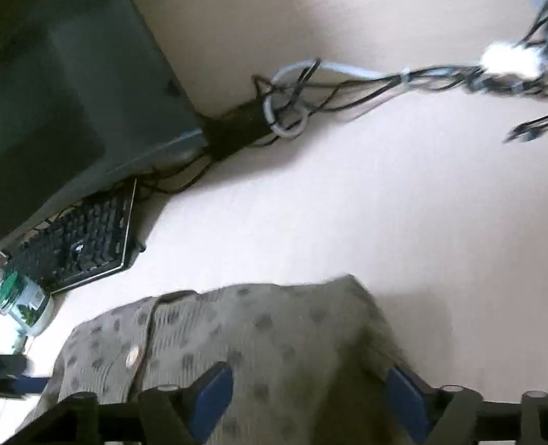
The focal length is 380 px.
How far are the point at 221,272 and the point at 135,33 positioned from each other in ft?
0.816

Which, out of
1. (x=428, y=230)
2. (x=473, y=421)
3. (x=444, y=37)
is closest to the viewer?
(x=473, y=421)

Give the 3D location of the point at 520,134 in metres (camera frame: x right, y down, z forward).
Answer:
(0.207, -0.083, 0.273)

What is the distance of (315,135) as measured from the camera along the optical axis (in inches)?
17.00

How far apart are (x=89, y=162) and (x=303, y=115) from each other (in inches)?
11.21

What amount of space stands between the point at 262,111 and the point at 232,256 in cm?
25.9

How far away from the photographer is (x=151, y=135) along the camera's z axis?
1.312 ft

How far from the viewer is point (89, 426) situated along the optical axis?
0.211ft

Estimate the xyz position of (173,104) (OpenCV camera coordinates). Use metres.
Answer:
(-0.102, -0.121, 0.368)

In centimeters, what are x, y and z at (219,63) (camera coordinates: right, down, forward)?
(-8.4, -24.0, 53.8)

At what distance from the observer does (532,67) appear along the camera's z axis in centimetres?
31.2

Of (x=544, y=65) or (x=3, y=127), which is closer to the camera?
(x=544, y=65)

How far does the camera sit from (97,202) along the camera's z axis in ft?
1.672

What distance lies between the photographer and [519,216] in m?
0.218

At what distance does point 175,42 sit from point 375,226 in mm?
438

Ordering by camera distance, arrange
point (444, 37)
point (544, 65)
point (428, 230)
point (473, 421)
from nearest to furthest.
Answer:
point (473, 421), point (428, 230), point (544, 65), point (444, 37)

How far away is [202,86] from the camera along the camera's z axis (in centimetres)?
57.0

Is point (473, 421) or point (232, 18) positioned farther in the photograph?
point (232, 18)

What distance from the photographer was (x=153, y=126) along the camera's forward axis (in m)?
0.393

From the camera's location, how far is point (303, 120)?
0.473 meters

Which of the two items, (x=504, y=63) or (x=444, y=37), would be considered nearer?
(x=504, y=63)

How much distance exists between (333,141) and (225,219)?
0.141m

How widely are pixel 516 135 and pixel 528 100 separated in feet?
0.219
